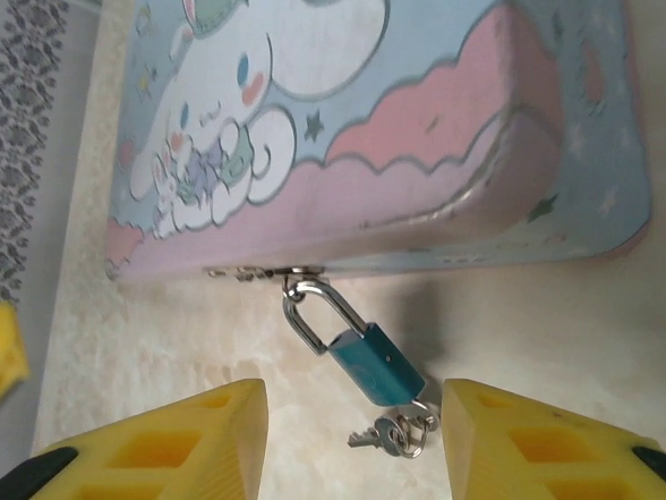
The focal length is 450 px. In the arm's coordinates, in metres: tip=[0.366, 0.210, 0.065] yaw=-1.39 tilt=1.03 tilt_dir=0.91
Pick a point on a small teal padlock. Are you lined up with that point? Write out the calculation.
Small teal padlock: at (375, 366)
Going straight down, the gripper lands at: (494, 384)
Error right in the image ≈ -0.023 m
Error up in the image ≈ 0.005 m
Image right, in the arm's axes = (cos(yaw), sin(yaw)) = (cos(-1.39), sin(-1.39)) = (0.180, -0.984)
Image up, in the arm's axes = (-sin(yaw), cos(yaw)) = (0.984, 0.180)
Move = error right × image right + error up × image up = -0.023 × (0.180, -0.984) + 0.005 × (0.984, 0.180) = (0.001, 0.024) m
New position = tip + move = (0.366, 0.210) + (0.001, 0.024) = (0.367, 0.234) m
Length of the move = √(0.001² + 0.024²) = 0.024 m
Lined up (within 0.02 m)? 0.024 ≥ 0.02, so no
